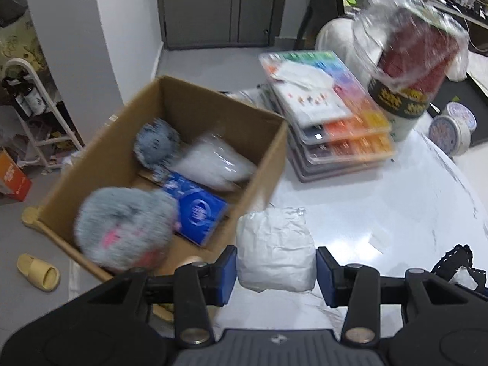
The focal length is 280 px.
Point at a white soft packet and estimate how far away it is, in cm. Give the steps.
Pixel: (275, 246)
Endpoints: (237, 249), (315, 249)
Apparent size = 315 - 237 = 78 px
True size ~ 3.9 cm
Distance from the camera = focal length * true size / apparent size = 280 * 3.9 / 78 = 14.0 cm
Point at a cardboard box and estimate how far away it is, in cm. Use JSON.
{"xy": [193, 109], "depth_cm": 29.8}
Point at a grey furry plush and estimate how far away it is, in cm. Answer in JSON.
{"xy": [123, 227], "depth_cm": 20.7}
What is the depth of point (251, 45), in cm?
175.8
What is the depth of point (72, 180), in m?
0.203
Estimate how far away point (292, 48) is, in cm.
180.7
